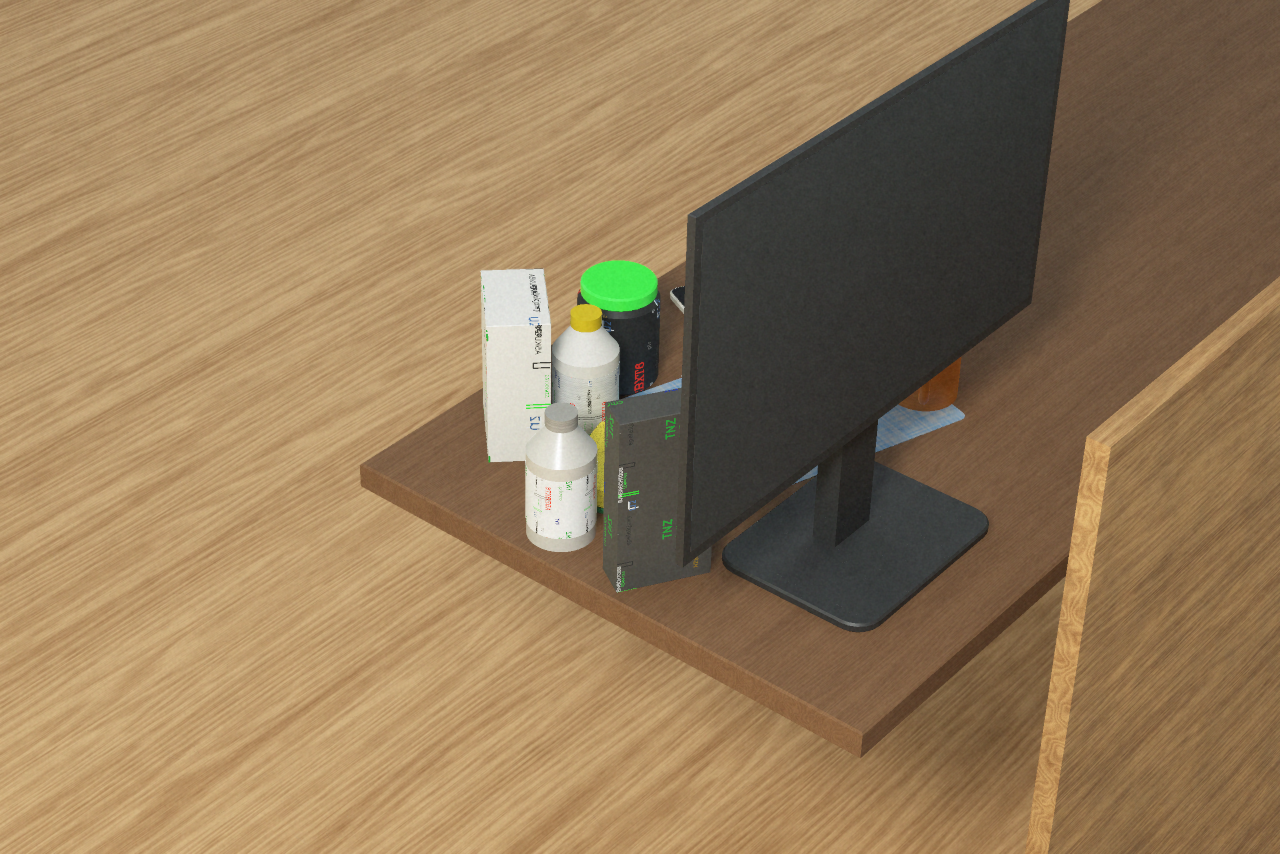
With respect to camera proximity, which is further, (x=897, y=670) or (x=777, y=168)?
(x=897, y=670)

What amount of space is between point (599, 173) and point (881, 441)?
1.980m

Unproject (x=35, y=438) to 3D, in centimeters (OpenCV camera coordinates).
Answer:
(-88.2, 1.7, 370.4)

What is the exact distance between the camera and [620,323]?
247.5 centimetres

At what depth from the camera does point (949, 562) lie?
7.579 ft

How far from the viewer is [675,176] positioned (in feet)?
14.359

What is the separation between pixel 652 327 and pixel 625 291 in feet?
0.159

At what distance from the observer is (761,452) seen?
83.39 inches

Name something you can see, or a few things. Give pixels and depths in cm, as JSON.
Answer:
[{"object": "jar", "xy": [627, 317], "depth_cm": 247.4}, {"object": "bottle", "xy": [561, 482], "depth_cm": 227.9}]

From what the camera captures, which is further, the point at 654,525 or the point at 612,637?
the point at 612,637

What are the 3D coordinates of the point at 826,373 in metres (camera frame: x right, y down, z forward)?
(0.158, -0.045, 2.156)

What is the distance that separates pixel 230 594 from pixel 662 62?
1.699 meters

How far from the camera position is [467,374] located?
3863mm

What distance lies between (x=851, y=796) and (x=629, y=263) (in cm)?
90.2

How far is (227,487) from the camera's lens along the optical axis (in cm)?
361.5

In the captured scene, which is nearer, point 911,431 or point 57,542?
point 911,431

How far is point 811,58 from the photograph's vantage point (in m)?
4.754

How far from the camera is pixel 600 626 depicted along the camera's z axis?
3378 mm
